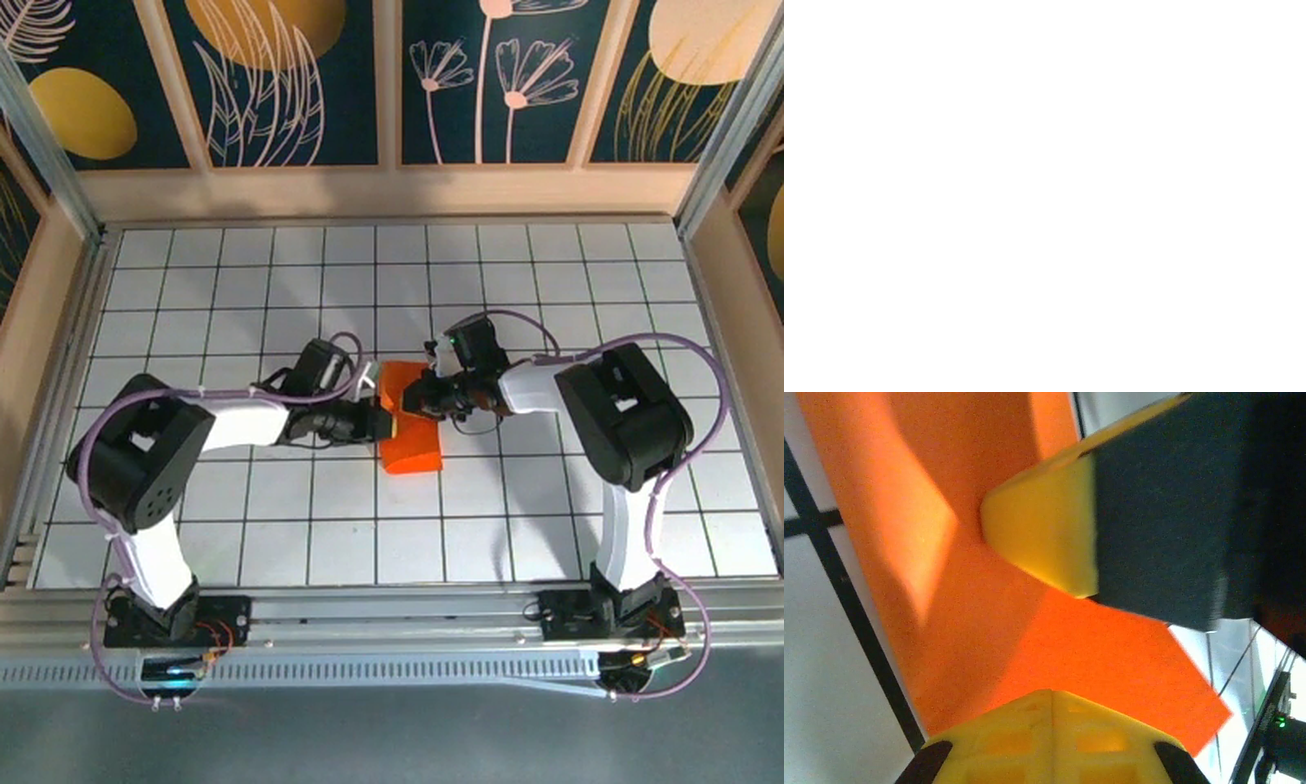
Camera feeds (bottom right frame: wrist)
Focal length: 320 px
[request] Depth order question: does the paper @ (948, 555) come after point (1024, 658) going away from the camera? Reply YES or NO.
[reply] NO
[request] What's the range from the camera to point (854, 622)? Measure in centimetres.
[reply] 7.7 cm from the camera.
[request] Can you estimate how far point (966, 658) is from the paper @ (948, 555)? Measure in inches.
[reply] approx 1.3 in
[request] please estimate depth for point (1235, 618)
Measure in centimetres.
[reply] I'd say 8.8 cm.
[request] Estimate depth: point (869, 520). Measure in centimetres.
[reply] 7.8 cm, roughly.
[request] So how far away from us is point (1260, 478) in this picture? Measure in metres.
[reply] Around 0.073 m.
